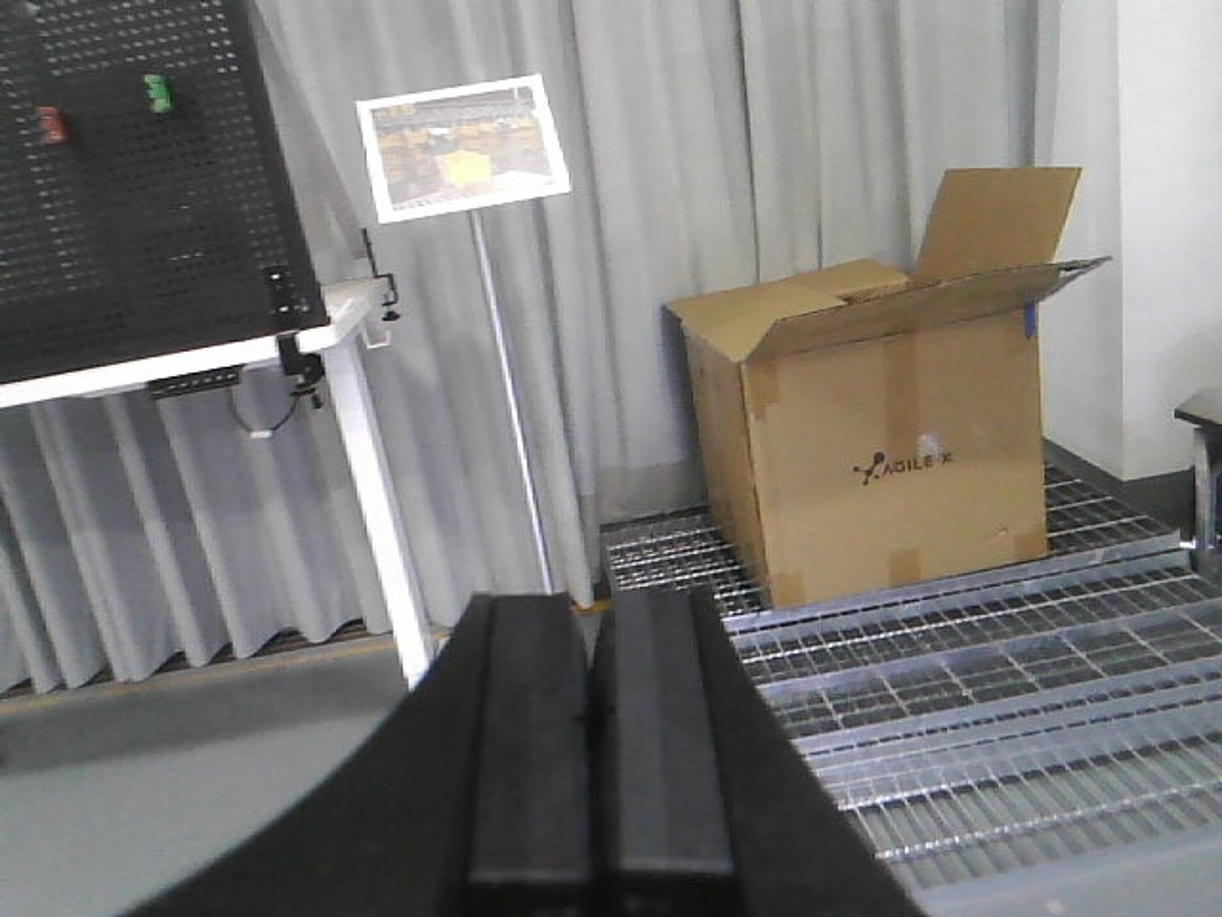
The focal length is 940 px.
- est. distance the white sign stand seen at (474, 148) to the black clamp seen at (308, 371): 422 millimeters
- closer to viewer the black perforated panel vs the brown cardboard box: the black perforated panel
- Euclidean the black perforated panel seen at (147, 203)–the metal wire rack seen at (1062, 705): 1490 millimeters
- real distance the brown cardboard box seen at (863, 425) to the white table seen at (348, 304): 838 millimeters
